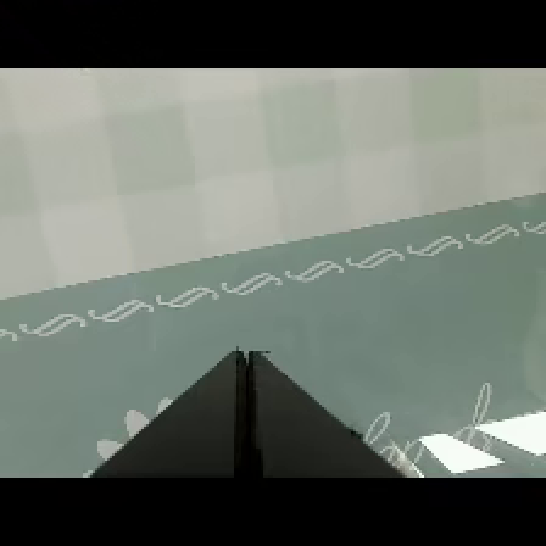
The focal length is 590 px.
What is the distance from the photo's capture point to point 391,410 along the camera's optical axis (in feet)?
1.133

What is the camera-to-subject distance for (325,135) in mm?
309

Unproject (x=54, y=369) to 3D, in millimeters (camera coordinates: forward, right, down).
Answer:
(310, -106, 46)

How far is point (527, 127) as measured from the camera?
32.6 cm

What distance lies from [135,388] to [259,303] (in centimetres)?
8.2

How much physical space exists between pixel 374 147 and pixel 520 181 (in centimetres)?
9.0

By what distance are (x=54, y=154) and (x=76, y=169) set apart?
0.012 m

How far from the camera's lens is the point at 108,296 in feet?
1.008

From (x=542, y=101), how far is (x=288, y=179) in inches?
5.88

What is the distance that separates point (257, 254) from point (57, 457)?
0.155 metres

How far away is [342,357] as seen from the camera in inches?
13.17

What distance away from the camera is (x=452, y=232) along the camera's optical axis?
1.088ft

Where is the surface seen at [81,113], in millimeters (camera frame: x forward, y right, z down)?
(287, -85, -83)

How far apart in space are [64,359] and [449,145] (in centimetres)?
23.8

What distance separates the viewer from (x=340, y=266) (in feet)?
1.065

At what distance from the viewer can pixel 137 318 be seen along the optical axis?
0.312 meters

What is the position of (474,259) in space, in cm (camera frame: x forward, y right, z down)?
(33.7, 12.6, -1.3)

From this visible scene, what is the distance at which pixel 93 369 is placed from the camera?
0.313 metres
